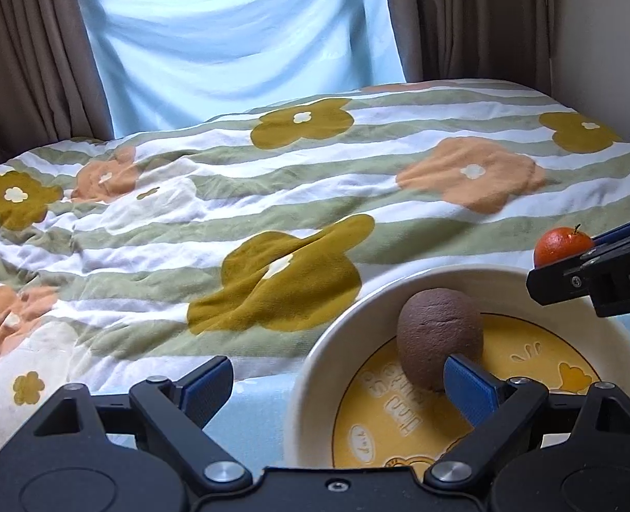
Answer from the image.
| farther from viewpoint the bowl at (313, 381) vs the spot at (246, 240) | the spot at (246, 240) |
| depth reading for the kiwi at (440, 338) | 18.5 centimetres |
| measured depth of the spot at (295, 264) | 54.9 centimetres |
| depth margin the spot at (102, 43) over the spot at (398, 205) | 50.8 centimetres |
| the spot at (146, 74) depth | 124.0 centimetres |
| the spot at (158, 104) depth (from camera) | 132.0 centimetres |
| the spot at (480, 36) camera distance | 108.2 centimetres |
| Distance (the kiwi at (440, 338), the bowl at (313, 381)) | 6.8 centimetres |
